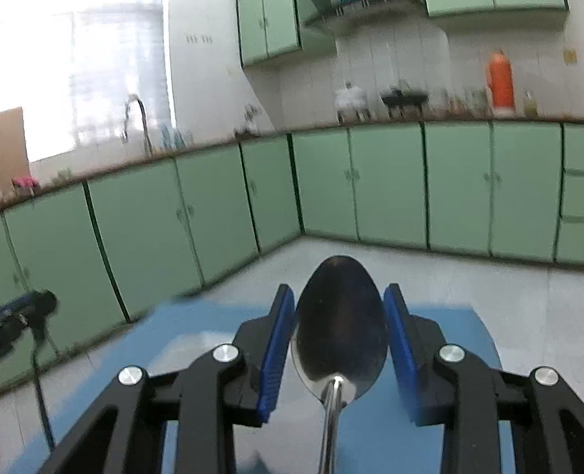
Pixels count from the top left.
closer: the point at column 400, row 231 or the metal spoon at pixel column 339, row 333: metal spoon at pixel column 339, row 333
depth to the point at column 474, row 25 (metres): 1.36
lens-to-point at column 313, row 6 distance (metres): 1.92
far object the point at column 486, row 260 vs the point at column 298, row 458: point at column 486, row 260
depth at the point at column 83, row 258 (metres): 1.24
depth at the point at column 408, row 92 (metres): 1.64
